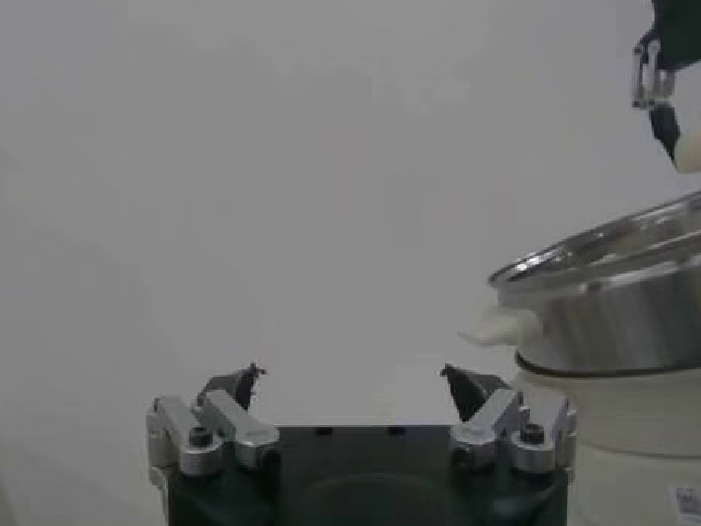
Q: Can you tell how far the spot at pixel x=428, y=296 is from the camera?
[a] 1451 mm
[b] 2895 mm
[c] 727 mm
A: c
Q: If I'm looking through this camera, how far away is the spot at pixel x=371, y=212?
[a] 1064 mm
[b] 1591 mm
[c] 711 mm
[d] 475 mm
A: c
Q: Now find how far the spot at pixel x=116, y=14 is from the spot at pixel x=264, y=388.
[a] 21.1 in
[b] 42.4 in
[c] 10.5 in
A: a
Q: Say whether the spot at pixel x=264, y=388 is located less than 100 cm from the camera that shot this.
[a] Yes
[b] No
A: a
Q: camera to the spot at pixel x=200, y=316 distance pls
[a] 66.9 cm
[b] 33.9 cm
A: a
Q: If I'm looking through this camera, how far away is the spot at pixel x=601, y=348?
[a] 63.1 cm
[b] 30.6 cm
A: b
